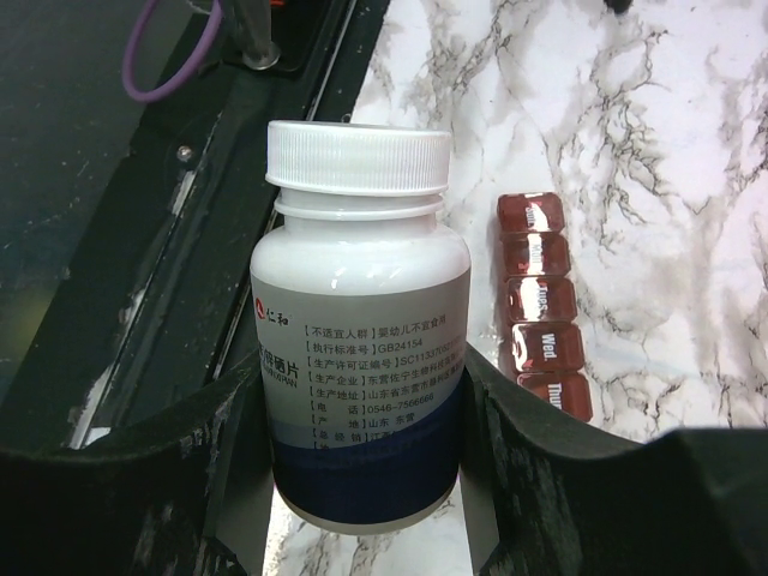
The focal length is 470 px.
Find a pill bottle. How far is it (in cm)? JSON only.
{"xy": [361, 281], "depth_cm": 8.8}
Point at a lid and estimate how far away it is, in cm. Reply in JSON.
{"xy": [313, 156], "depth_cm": 8.6}
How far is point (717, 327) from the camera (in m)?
0.288
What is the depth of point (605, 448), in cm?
6.6
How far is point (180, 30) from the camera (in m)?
0.392
